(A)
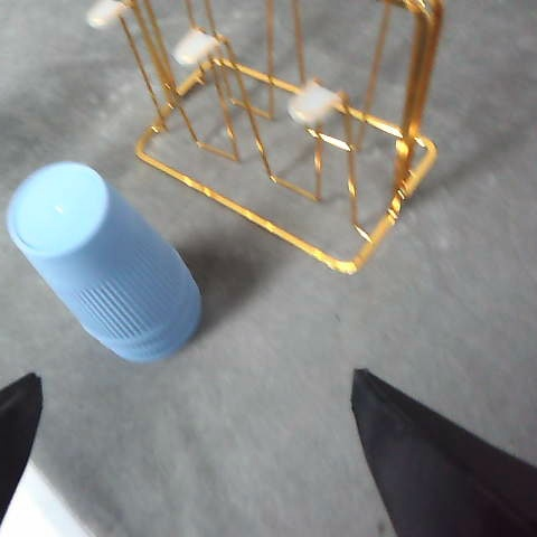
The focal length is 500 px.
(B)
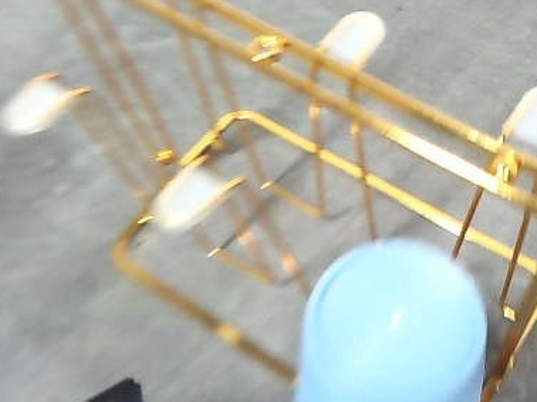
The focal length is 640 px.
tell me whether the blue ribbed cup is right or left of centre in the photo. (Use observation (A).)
Left
